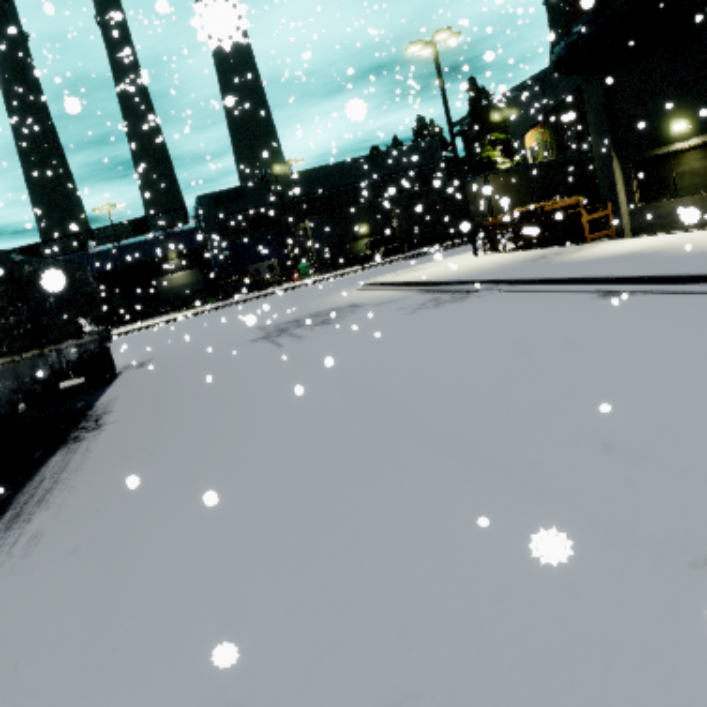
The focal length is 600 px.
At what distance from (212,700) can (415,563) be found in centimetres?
175

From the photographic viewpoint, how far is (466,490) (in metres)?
5.63

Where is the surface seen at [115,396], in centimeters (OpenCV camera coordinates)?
(-660, 121, 1582)

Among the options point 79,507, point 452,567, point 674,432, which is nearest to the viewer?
point 452,567

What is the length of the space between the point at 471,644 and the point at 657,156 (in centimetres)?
2081

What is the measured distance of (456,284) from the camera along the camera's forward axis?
2136 centimetres

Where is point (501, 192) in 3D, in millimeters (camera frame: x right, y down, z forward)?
(7948, -8885, 34626)

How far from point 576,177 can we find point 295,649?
3642cm

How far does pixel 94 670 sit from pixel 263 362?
11651 mm

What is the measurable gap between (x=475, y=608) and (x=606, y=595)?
2.53 feet

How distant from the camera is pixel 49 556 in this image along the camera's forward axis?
6.12 m

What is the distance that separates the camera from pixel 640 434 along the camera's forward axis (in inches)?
239

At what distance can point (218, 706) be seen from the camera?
11.3 feet

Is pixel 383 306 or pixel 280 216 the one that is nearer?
pixel 383 306

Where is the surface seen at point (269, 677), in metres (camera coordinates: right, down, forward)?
(-0.53, 1.98, 3.60)

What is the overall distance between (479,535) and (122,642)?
2824 mm

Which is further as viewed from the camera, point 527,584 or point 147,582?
point 147,582

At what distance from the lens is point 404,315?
700 inches

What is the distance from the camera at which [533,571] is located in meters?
4.21

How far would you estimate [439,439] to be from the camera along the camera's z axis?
23.3 ft

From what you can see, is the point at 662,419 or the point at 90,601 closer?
the point at 90,601

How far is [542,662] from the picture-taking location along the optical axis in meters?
3.37

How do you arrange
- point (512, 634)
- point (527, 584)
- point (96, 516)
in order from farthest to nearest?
1. point (96, 516)
2. point (527, 584)
3. point (512, 634)
